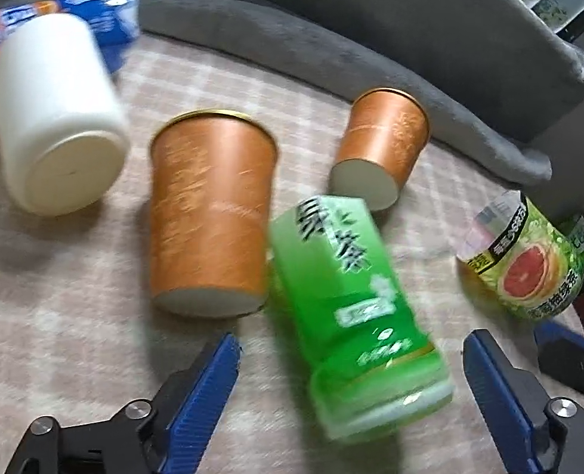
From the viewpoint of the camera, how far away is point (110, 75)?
24.2 centimetres

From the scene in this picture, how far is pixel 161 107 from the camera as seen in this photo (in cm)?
24.9

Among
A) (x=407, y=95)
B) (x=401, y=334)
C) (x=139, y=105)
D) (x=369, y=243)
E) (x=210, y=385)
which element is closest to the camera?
(x=210, y=385)

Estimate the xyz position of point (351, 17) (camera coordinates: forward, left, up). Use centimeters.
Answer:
(32.6, -5.3, 22.6)

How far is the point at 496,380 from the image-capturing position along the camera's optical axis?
0.267 feet

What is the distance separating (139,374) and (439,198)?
307 mm

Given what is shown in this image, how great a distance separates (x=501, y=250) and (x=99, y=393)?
0.277 metres

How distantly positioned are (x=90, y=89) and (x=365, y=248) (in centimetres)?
15.6

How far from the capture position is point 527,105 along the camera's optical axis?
0.405 m

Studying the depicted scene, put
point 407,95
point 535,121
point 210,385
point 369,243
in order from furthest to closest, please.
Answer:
point 535,121 → point 407,95 → point 369,243 → point 210,385

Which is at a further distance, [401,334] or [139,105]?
[139,105]

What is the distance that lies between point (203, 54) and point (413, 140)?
0.667 feet

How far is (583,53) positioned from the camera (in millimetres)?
354

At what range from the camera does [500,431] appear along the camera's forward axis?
0.245ft

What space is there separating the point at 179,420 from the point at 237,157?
121mm

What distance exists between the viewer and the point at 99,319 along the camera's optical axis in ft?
0.522

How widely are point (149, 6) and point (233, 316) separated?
276 millimetres

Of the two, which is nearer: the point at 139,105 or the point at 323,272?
the point at 323,272

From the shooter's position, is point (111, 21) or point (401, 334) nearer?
point (401, 334)

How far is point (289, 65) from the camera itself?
12.86 inches

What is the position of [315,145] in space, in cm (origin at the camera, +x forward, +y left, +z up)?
(30.0, -1.8, 7.6)

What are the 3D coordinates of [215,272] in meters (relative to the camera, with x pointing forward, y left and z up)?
(0.144, 0.031, -0.014)

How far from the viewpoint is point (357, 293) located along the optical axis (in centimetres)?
16.0
